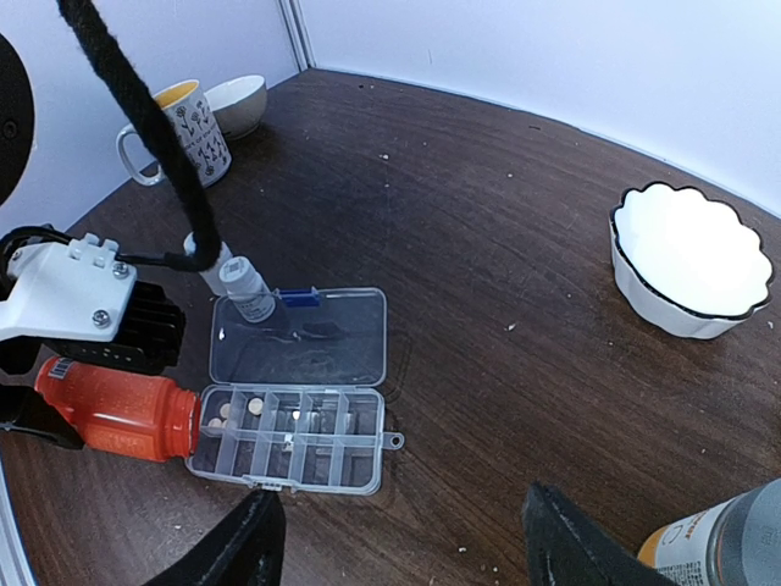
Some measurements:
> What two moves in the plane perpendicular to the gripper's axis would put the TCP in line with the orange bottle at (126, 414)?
left: 15.3 centimetres and down: 5.3 centimetres
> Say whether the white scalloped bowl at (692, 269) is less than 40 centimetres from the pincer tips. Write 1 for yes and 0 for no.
1
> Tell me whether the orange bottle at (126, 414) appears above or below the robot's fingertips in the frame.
above
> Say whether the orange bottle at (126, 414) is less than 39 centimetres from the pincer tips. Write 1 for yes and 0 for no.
1
